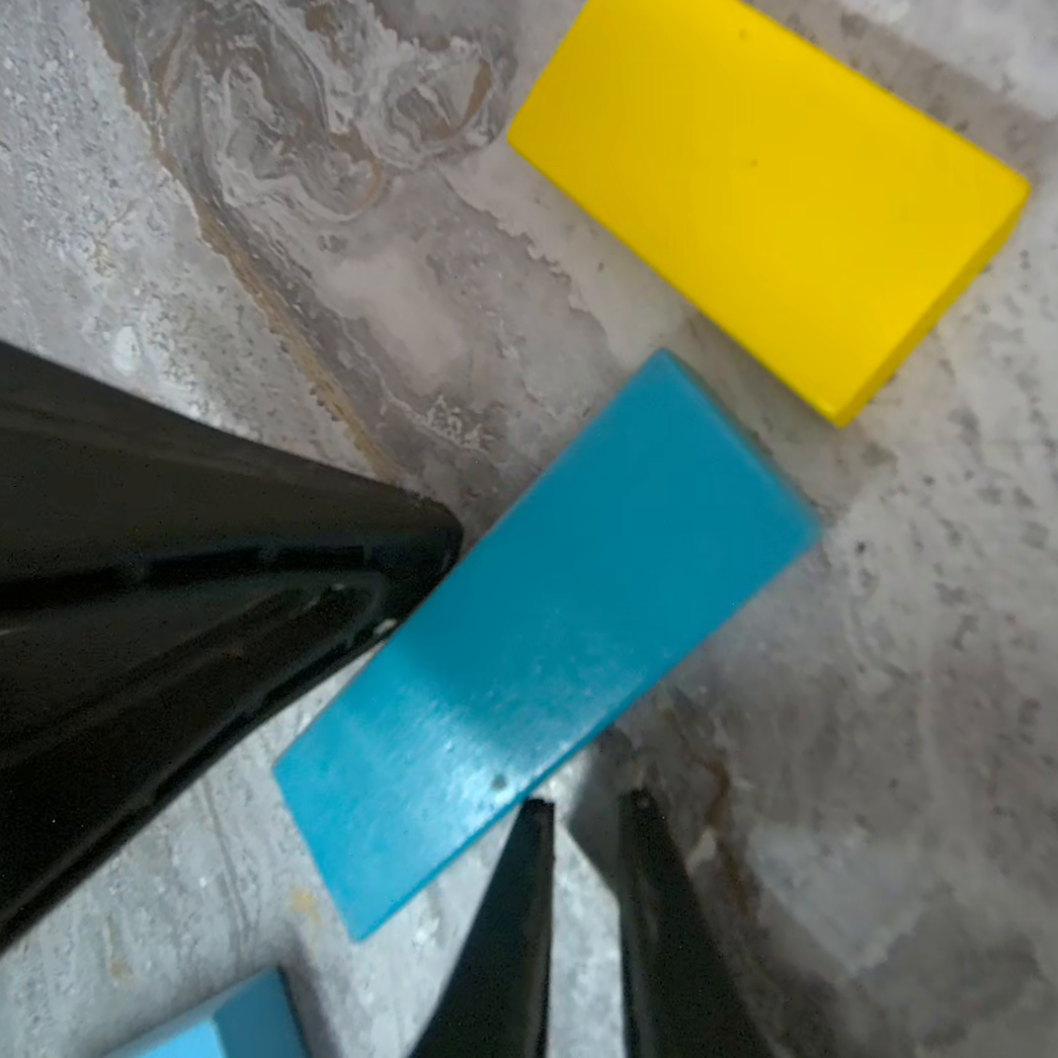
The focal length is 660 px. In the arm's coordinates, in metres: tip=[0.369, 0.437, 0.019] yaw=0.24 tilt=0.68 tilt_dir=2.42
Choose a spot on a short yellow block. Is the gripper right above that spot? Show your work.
Short yellow block: at (793, 196)
Spot straight below the gripper: (609, 825)
Error right in the image ≈ 0.031 m
Error up in the image ≈ 0.077 m
Image right, in the arm's axes = (cos(yaw), sin(yaw)) = (cos(0.24), sin(0.24)) = (0.971, 0.238)
Image up, in the arm's axes = (-sin(yaw), cos(yaw)) = (-0.238, 0.971)
Move = error right × image right + error up × image up = 0.031 × (0.971, 0.238) + 0.077 × (-0.238, 0.971) = (0.012, 0.082) m
New position = tip + move = (0.369, 0.437) + (0.012, 0.082) = (0.381, 0.519) m
Length of the move = √(0.012² + 0.082²) = 0.083 m
Lined up (within 0.02 m)? 0.083 ≥ 0.02, so no
